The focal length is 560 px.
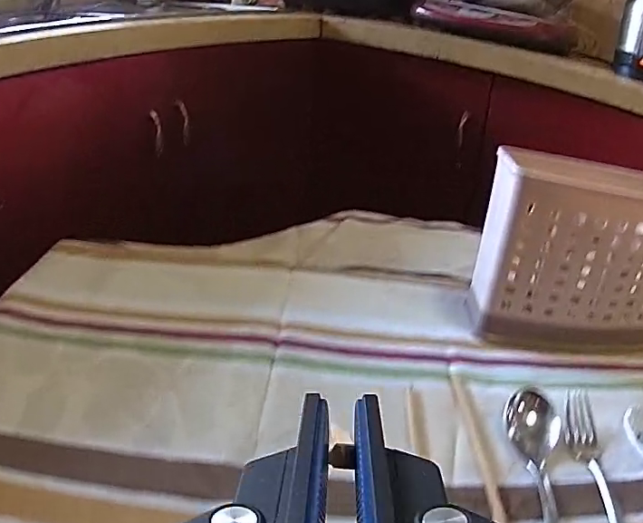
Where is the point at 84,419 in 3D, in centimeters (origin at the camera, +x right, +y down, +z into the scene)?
(-14.9, 9.8, 31.8)

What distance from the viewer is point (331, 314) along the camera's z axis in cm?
44.9

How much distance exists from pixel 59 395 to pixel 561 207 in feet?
1.22

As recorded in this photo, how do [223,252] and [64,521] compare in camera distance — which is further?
[223,252]

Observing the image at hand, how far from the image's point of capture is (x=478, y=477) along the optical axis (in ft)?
1.01

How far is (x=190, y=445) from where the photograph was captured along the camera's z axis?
31.3cm

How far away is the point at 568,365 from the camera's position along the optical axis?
1.356ft

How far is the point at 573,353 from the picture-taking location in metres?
0.43

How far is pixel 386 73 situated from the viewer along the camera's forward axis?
968mm

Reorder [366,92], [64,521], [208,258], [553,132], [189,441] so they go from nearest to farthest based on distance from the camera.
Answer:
[64,521] → [189,441] → [208,258] → [553,132] → [366,92]

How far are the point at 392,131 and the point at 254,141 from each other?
0.25m

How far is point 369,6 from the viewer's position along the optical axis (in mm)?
1082

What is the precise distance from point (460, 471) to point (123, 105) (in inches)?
24.25

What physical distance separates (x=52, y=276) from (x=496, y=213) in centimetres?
38.0

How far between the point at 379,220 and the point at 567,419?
36.5cm

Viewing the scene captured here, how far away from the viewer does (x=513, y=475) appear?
1.016ft

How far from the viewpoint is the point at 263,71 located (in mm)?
914

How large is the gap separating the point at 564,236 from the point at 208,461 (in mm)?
293

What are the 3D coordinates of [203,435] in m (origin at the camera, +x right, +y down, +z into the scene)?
(-0.072, 0.105, 0.321)

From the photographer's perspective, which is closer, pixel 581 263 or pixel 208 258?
pixel 581 263

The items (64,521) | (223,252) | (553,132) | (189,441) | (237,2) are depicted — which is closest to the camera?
(64,521)

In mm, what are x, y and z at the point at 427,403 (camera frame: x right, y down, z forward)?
(72, 96, 364)

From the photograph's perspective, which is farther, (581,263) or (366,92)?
(366,92)
